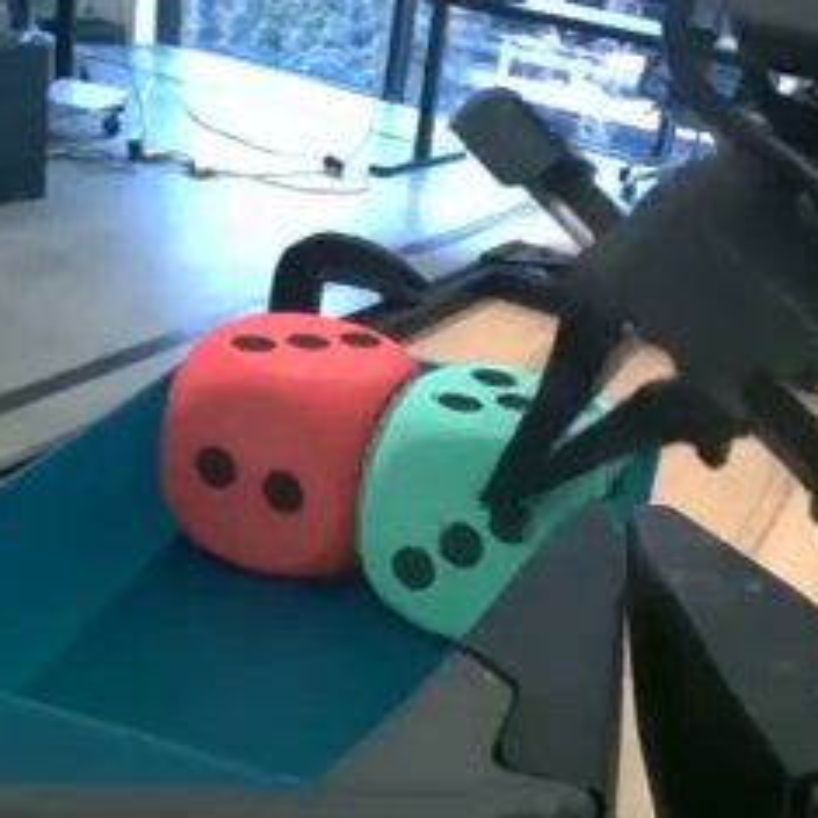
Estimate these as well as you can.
If this image were mirrored top-to-bottom, would the red die located at (294, 377) then be to the left or right of the turquoise die located at (440, 562)?
A: right B: left
Answer: B
If a person described the turquoise die located at (440, 562) as being to the left of the red die located at (294, 377) here, did they get it right?
A: yes B: no
Answer: B
